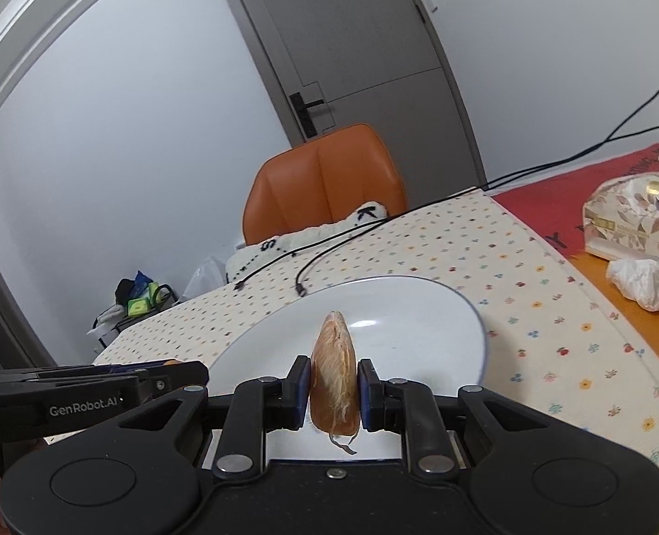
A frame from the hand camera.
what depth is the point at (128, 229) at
180.6cm
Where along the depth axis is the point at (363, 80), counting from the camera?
149.0cm
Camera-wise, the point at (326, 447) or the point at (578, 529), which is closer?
the point at (578, 529)
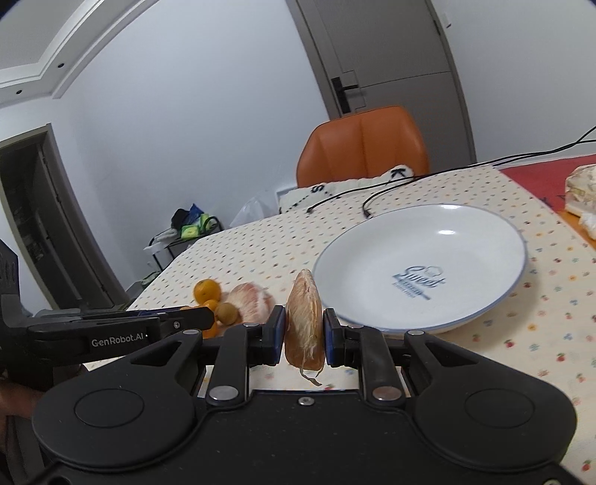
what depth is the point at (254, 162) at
181.4cm
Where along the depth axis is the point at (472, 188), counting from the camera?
41.6cm
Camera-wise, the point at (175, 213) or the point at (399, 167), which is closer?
the point at (399, 167)
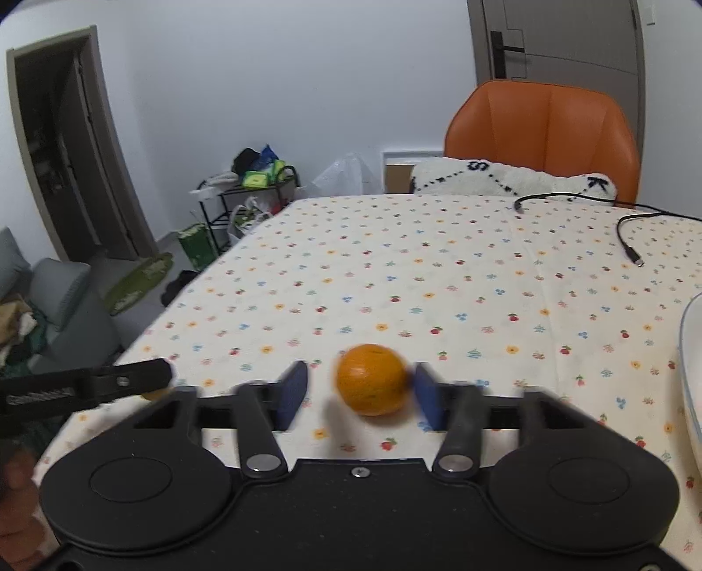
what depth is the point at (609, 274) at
23.0cm
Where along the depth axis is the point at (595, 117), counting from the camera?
51.7cm
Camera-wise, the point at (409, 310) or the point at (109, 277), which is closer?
the point at (409, 310)
